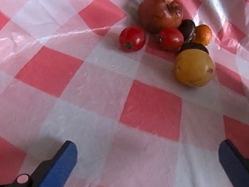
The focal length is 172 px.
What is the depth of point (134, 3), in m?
0.249
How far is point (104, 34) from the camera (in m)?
0.215
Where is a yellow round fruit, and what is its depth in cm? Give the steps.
Position in the image: (194, 68)
Endpoints: (174, 68), (214, 68)
Size in pixels = 214 − 174 = 40 px
Physical size ≈ 4.4 cm
Depth = focal length × physical size / size in pixels = 172 × 4.4 / 40 = 18.9 cm
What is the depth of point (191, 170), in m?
0.135
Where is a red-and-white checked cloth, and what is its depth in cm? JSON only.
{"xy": [37, 66], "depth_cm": 14.7}
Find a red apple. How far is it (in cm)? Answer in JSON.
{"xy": [160, 12], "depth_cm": 21.3}
